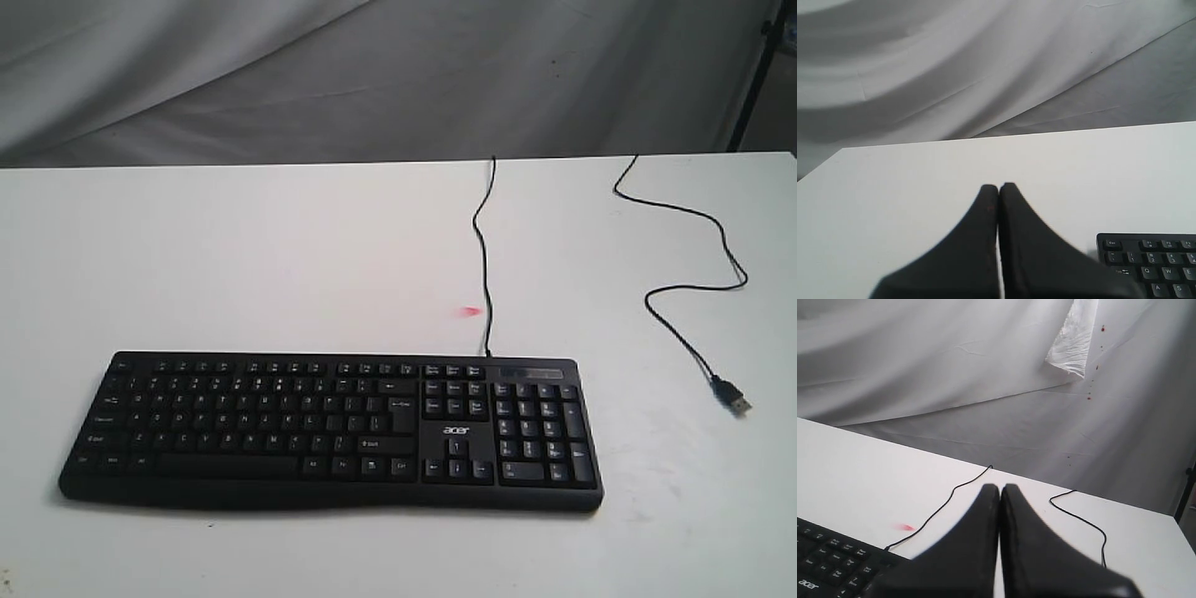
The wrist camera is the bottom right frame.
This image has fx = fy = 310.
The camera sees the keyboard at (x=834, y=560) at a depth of 354 millimetres.
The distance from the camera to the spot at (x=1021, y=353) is 1095 millimetres.
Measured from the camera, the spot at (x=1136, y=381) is 1071 millimetres away.
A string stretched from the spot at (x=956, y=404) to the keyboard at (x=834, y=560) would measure 872 millimetres.
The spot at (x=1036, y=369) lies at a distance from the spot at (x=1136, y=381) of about 345 millimetres.
